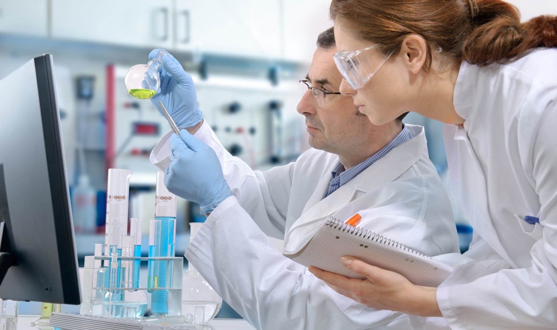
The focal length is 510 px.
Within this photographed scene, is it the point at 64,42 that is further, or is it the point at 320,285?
the point at 64,42

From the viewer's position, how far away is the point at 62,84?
270cm

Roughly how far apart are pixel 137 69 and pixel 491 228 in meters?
0.89

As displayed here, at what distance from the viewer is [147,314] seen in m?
1.41

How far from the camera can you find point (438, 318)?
3.60ft

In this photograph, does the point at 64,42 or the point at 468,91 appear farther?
the point at 64,42

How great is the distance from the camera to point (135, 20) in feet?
9.25

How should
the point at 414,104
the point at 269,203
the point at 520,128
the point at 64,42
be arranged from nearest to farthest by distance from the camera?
the point at 520,128, the point at 414,104, the point at 269,203, the point at 64,42

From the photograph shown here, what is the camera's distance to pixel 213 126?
2875 mm

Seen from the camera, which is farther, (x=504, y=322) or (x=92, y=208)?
(x=92, y=208)

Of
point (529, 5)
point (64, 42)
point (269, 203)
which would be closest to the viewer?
point (269, 203)

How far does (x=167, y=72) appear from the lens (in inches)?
58.9

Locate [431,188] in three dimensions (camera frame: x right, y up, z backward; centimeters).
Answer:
(39, -6, -132)

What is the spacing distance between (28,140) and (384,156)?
89 centimetres

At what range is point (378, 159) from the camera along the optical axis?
1.42 meters

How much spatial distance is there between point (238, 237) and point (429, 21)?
624 millimetres

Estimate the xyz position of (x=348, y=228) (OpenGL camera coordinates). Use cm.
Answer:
(13, -12, -94)

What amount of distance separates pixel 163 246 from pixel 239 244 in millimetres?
269

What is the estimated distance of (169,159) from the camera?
1498mm

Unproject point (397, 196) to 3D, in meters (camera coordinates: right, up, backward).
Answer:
(0.29, -0.08, -1.27)

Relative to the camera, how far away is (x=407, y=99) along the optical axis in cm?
108

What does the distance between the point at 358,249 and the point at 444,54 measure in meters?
0.45

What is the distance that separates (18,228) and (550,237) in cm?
93
